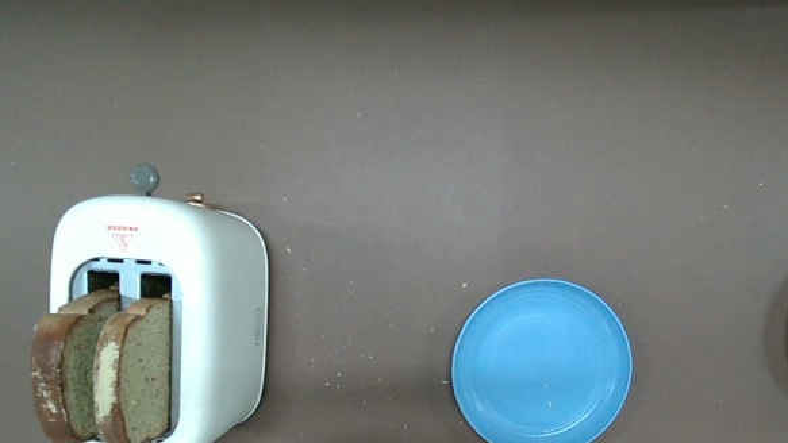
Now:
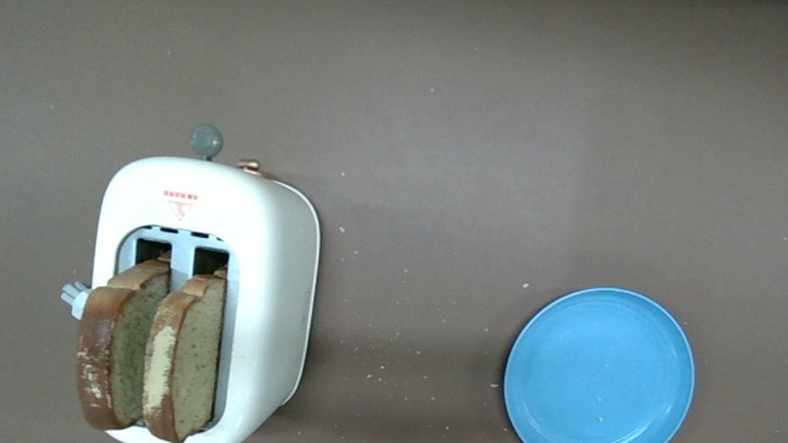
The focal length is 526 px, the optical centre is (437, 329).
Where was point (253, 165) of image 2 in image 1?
[197, 198]
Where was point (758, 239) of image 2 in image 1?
[677, 221]
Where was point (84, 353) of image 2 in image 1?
[37, 373]
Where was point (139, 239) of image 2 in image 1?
[90, 271]
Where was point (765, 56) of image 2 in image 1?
[660, 54]
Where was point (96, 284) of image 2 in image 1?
[49, 312]
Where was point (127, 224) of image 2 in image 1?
[77, 258]
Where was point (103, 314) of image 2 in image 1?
[52, 336]
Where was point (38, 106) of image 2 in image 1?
[0, 163]
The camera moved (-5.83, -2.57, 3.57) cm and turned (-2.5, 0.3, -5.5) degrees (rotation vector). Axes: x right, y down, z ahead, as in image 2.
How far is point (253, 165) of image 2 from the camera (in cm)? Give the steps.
Same point in image 1: (197, 198)
Lens distortion: small
Without the rotation = (197, 198) rotated by (2.5, -0.3, 5.5) degrees = (206, 150)
Disparity in x = 206 - 253 = -47 px
Pixels from centre = 206 - 437 = -231 px
Depth = (focal length * move right - pixels from centre * move ahead) / disparity = (526 * (-5.83) - (-231) * 3.57) / (-47) = (-3066.58 - (-824.67)) / (-47) = -2241.91 / (-47) = 47.7 cm
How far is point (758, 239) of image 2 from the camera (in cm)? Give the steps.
Same point in image 1: (677, 221)
Lens distortion: small
Without the rotation = (677, 221) rotated by (2.5, -0.3, 5.5) degrees = (686, 221)
Disparity in x = 686 - 758 = -72 px
Pixels from centre = 686 - 437 = 249 px
Depth = (focal length * move right - pixels from centre * move ahead) / disparity = (526 * (-5.83) - 249 * 3.57) / (-72) = (-3066.58 - 888.93) / (-72) = -3955.51 / (-72) = 54.9 cm
